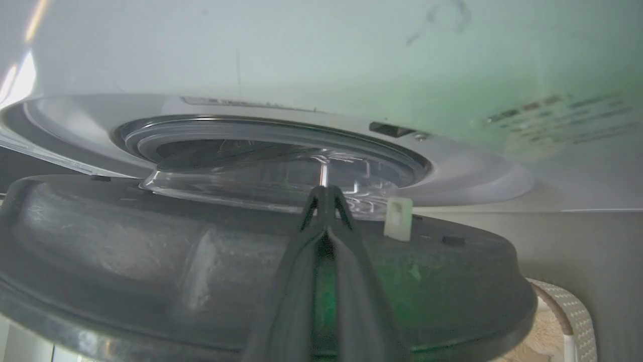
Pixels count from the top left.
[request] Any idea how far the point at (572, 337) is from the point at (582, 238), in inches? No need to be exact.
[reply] 8 inches
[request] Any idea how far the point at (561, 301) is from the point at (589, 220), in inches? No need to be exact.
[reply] 7 inches
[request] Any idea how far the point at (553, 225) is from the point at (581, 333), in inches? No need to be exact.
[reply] 7 inches
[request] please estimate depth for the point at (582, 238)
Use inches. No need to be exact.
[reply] 15 inches
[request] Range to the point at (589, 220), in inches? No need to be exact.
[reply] 15 inches
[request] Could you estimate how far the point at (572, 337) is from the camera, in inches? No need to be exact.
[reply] 11 inches
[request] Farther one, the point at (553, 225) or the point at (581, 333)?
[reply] the point at (553, 225)
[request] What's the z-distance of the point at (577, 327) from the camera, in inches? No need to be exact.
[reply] 11 inches
